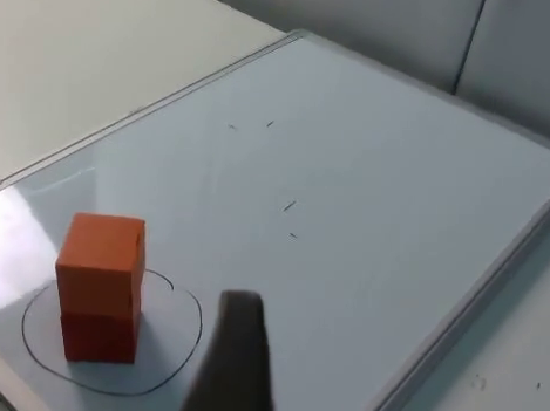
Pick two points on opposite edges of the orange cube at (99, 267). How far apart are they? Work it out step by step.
True size ~ 11.0 cm
Edge pixels: (95, 362), (102, 215)
Size in the image = sqrt((102 - 95)**2 + (362 - 215)**2) = 147 px
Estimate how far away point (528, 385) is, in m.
0.527
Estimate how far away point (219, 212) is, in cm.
65.2
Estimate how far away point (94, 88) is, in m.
0.825
